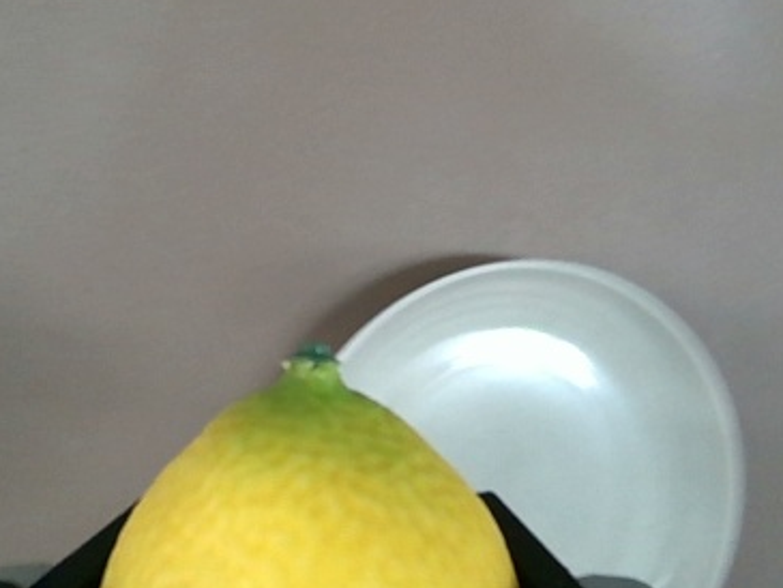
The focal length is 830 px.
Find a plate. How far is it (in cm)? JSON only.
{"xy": [560, 387], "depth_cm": 34.7}
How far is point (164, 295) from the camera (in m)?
0.319
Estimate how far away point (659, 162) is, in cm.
36.6
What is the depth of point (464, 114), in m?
0.345
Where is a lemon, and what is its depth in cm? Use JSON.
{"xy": [309, 578], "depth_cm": 9.9}
